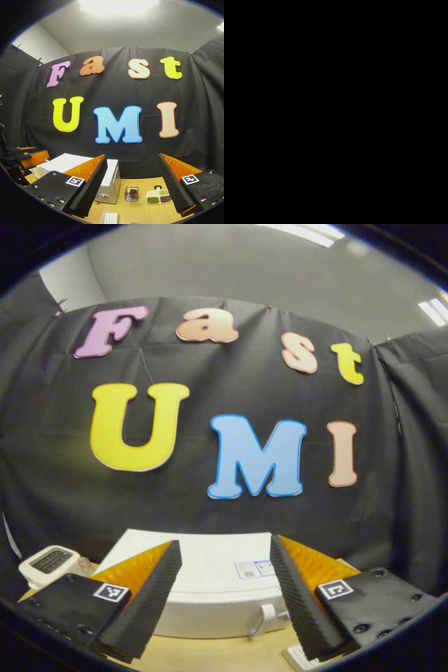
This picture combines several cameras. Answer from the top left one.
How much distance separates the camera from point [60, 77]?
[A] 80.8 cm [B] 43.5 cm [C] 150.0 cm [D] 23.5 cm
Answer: [A]
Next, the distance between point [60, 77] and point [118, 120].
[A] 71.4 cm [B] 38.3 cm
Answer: [A]
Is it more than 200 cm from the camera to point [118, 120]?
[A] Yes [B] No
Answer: [B]
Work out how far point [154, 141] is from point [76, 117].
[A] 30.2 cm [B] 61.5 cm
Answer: [B]
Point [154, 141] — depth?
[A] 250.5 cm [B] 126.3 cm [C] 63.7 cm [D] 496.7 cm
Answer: [C]
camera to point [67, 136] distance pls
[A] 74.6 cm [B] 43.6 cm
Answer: [A]
